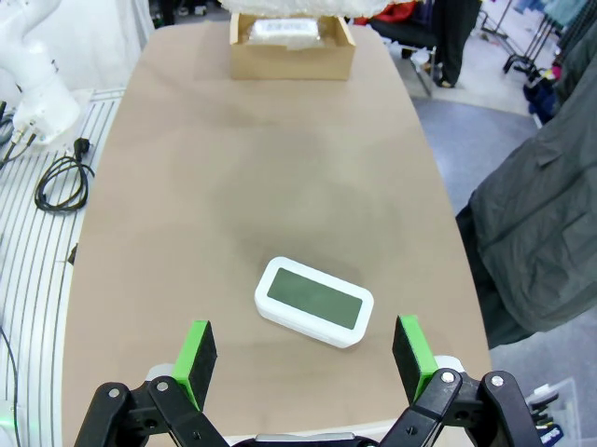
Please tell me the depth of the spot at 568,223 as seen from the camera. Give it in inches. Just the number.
16.4
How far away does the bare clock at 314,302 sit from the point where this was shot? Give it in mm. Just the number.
390
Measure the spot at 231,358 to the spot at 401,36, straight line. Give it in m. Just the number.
2.105
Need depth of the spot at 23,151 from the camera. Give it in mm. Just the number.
629
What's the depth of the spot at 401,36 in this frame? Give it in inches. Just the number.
71.6
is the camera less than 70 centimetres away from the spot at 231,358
yes
